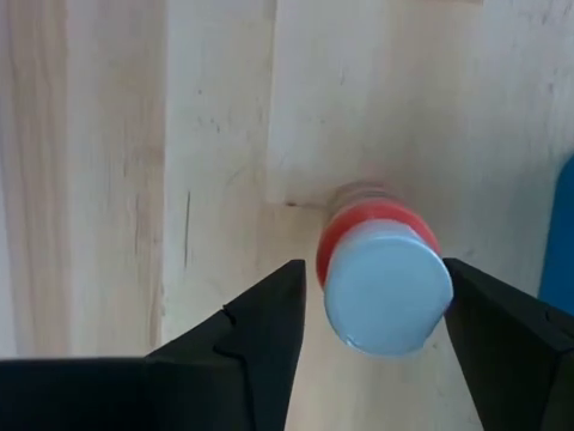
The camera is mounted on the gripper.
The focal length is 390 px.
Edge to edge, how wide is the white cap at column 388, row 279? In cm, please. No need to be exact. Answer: 3 cm
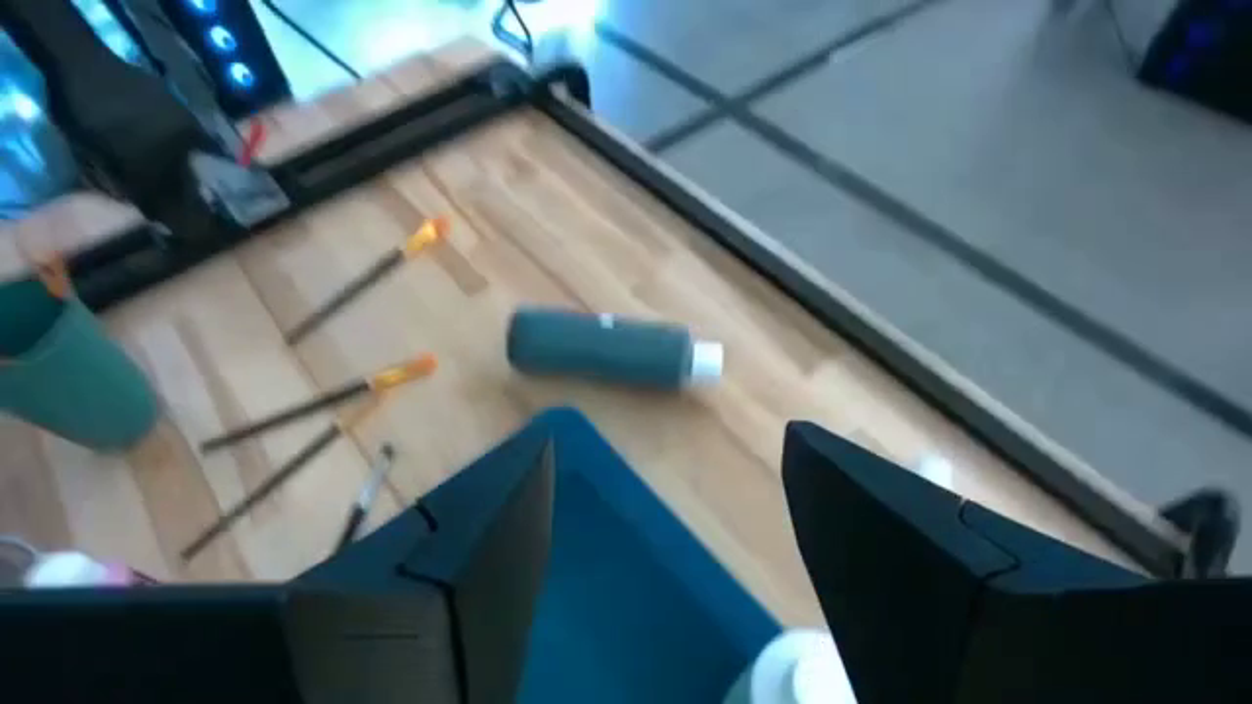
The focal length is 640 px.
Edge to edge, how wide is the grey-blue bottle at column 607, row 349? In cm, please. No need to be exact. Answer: 5 cm
